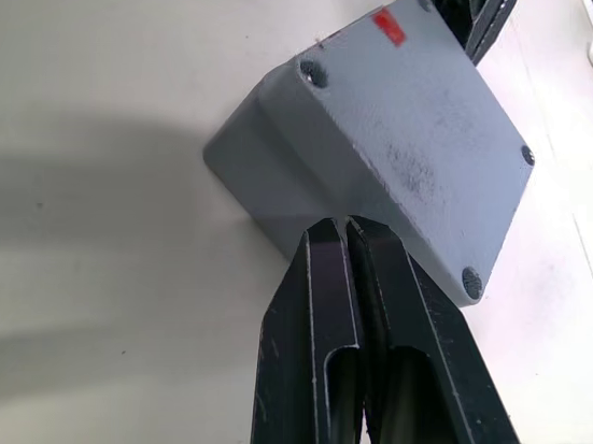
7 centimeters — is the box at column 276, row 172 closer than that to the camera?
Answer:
No.
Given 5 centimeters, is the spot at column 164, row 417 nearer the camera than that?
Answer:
No.
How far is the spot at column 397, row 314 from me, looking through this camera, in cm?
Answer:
6.4 centimeters.
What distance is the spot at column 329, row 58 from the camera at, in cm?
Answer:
9.9 centimeters.
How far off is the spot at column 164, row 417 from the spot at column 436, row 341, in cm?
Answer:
6.8 centimeters.
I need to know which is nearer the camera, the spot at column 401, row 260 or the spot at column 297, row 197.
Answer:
The spot at column 401, row 260.
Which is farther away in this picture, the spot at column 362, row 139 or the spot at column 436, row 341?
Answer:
The spot at column 362, row 139.
